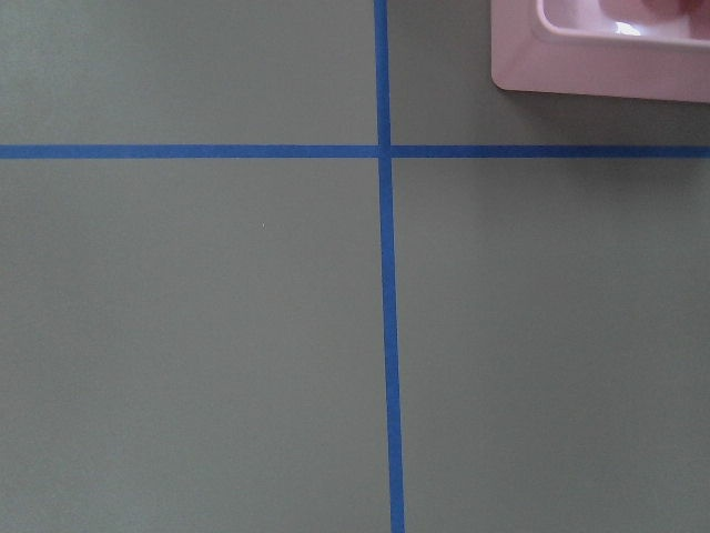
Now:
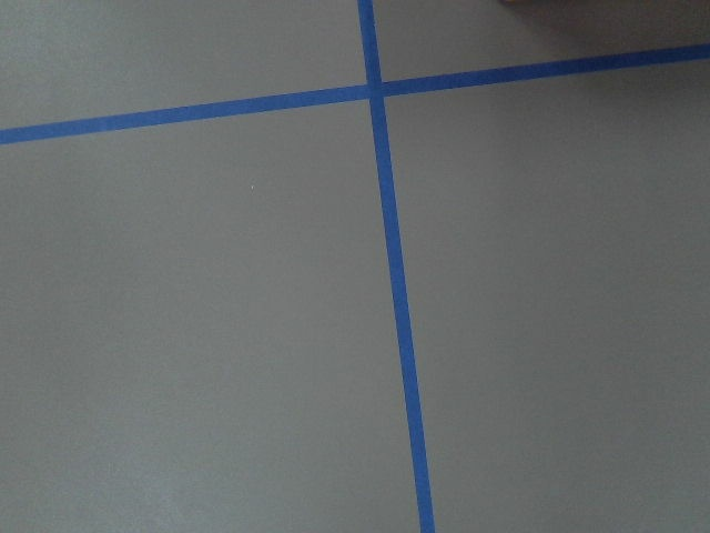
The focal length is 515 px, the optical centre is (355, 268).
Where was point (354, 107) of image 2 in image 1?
[364, 163]
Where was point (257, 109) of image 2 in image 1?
[275, 155]
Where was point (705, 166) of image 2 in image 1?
[662, 248]
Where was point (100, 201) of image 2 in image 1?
[109, 224]
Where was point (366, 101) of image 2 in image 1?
[375, 160]
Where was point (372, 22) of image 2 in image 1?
[386, 92]
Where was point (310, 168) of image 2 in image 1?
[318, 214]
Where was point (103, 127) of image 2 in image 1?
[123, 154]
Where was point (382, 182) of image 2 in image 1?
[383, 234]
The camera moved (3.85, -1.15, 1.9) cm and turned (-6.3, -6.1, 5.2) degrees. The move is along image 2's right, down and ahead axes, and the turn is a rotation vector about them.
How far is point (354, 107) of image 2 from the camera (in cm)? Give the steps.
Same point in image 1: (364, 163)
Lens distortion: small
Without the rotation = (364, 163) rotated by (6.3, 6.1, -5.2) degrees = (408, 99)
Disparity in x = 408 - 354 = 54 px
Pixels from centre = 408 - 355 = 53 px
Depth = (focal length * move right - pixels from centre * move ahead) / disparity = (515 * 3.85 - 53 * 1.9) / 54 = (1982.75 - 100.7) / 54 = 1882.05 / 54 = 34.9 cm
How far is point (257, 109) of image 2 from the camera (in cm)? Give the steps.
Same point in image 1: (275, 155)
Lens distortion: small
Without the rotation = (275, 155) rotated by (6.3, 6.1, -5.2) degrees = (316, 101)
Disparity in x = 316 - 257 = 59 px
Pixels from centre = 316 - 355 = -39 px
Depth = (focal length * move right - pixels from centre * move ahead) / disparity = (515 * 3.85 - (-39) * 1.9) / 59 = (1982.75 - (-74.1)) / 59 = 2056.85 / 59 = 34.9 cm
